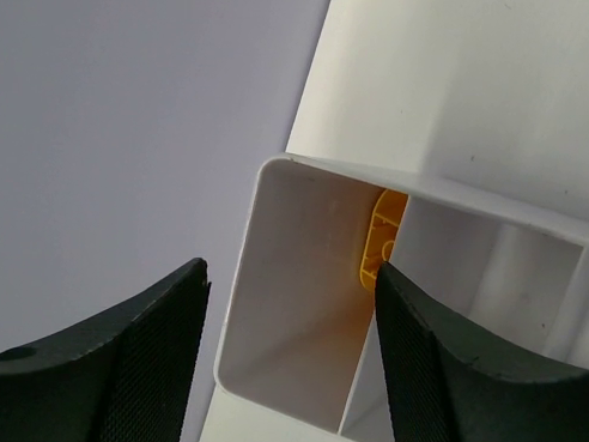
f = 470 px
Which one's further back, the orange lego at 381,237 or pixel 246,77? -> Pixel 246,77
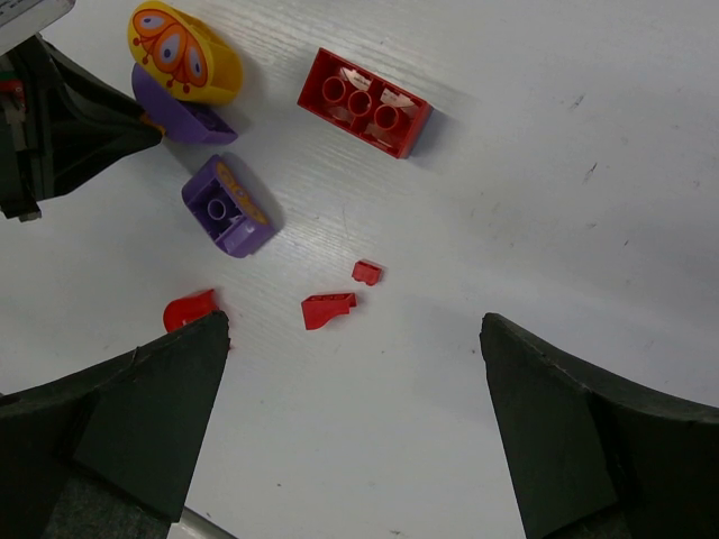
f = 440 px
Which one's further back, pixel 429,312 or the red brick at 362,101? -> Pixel 429,312
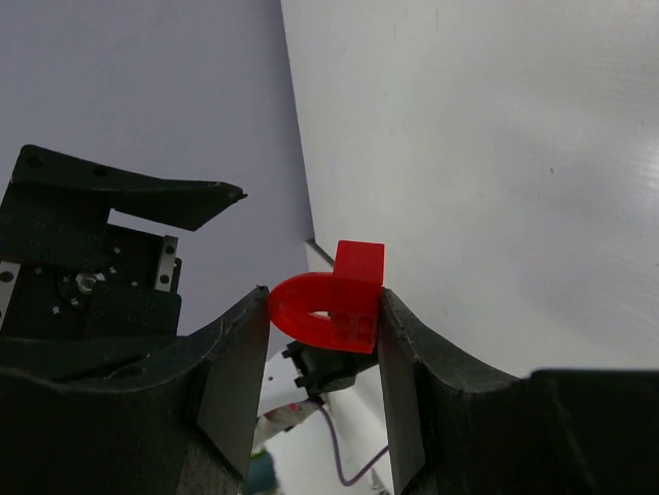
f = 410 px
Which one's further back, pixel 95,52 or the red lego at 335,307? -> Pixel 95,52
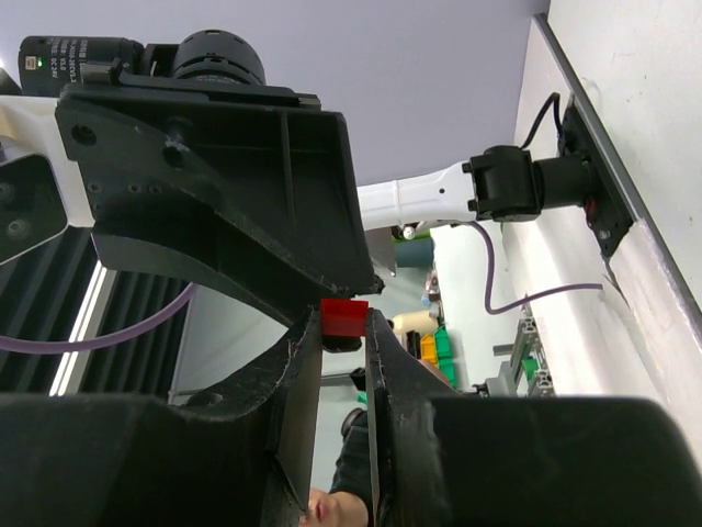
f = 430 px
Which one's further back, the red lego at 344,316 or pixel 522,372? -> Pixel 522,372
